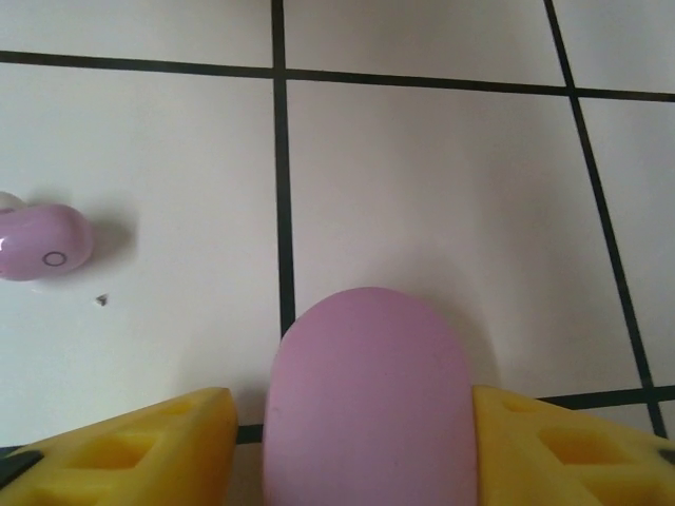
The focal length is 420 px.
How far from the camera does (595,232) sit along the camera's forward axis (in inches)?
5.03

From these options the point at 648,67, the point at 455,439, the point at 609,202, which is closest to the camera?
the point at 455,439

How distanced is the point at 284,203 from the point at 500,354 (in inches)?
2.79

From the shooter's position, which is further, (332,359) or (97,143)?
(97,143)

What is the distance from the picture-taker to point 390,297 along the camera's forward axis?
0.09 metres

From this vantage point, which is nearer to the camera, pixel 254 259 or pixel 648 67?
pixel 254 259

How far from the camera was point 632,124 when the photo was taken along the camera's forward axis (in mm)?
143

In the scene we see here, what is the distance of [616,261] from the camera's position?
0.13 meters

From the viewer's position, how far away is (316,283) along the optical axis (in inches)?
4.27

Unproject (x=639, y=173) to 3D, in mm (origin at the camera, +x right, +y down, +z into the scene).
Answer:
(101, -28, 138)

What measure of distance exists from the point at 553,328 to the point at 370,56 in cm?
9.9

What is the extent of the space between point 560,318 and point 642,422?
0.04m

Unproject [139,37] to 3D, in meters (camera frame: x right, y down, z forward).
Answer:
(-0.057, -0.064, 0.120)

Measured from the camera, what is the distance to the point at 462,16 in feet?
0.47

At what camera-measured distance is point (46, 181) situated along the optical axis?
104 mm

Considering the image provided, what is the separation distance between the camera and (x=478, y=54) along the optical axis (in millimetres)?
140

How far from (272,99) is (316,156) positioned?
22 millimetres

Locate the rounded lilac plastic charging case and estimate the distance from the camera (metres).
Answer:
[368,401], 0.078 metres
